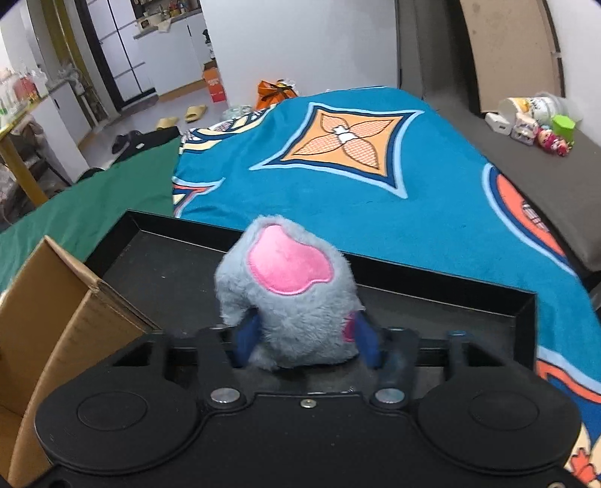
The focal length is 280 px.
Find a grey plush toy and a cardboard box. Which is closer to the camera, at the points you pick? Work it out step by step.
Grey plush toy: at (280, 270), depth ≈ 12.7 cm
Cardboard box: at (209, 75), depth ≈ 158.7 cm
Depths: 12.7 < 158.7
Answer: grey plush toy
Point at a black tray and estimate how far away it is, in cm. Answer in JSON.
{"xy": [159, 261], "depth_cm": 26.1}
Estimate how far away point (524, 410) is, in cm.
4.0
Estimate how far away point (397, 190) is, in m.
0.266
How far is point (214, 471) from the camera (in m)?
0.034
